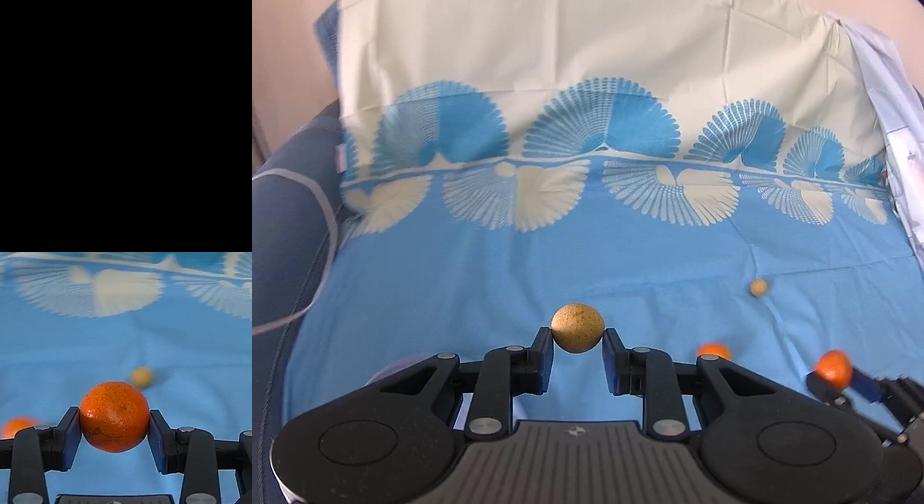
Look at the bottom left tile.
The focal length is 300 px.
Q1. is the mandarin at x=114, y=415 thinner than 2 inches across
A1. yes

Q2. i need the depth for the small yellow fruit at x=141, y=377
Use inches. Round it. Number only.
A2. 13

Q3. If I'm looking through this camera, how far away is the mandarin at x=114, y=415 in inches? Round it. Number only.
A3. 5

